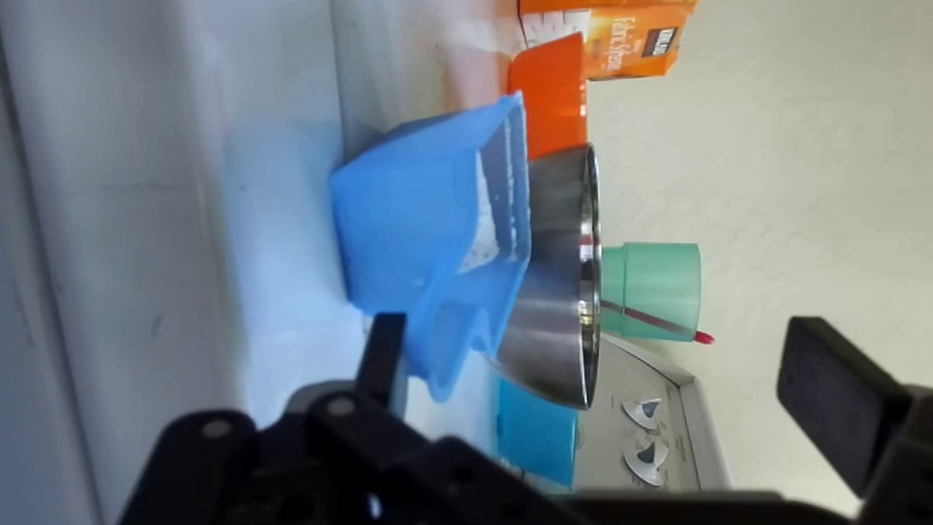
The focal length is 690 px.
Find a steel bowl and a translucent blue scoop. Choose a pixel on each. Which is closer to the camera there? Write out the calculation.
Steel bowl: at (548, 356), depth: about 27.7 cm
Translucent blue scoop: at (430, 195), depth: about 18.1 cm
Depths: 18.1 < 27.7
Closer to the camera: translucent blue scoop
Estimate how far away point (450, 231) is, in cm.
17.9
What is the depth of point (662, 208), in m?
0.823
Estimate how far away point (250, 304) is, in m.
0.152
